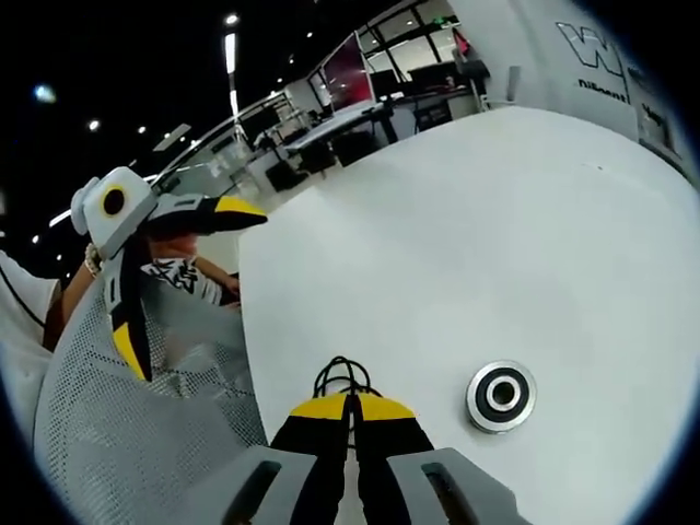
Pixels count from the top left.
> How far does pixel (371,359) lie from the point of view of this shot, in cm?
Around 16.1cm.
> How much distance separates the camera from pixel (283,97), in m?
3.133m or so.
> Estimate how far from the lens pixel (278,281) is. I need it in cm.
Approximately 28.0cm.
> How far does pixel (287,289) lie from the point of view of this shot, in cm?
I'd say 26.1cm.
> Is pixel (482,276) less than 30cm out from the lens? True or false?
True.
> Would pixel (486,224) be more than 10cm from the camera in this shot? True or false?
True.
